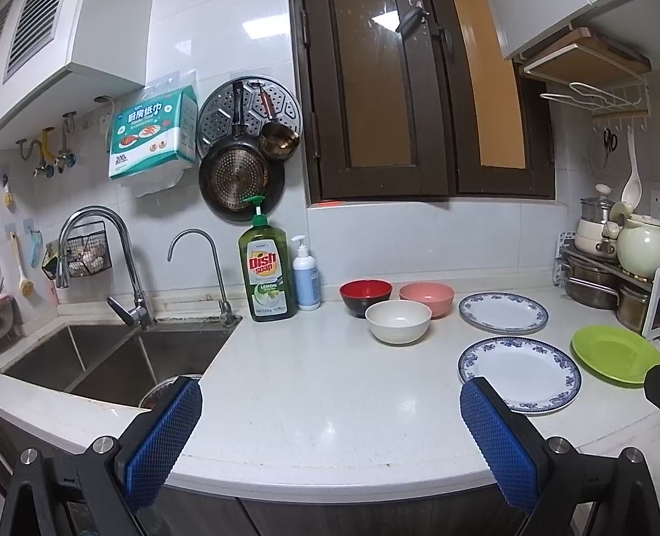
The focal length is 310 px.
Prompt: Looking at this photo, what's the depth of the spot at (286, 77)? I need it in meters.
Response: Roughly 0.68 m

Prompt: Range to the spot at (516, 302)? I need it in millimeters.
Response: Roughly 673 mm

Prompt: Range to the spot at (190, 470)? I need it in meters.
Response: Roughly 0.30 m

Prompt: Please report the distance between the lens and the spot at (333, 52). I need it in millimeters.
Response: Roughly 701 mm

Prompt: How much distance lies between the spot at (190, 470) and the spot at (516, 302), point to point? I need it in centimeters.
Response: Roughly 76 cm

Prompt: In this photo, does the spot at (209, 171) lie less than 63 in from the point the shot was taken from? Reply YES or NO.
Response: YES

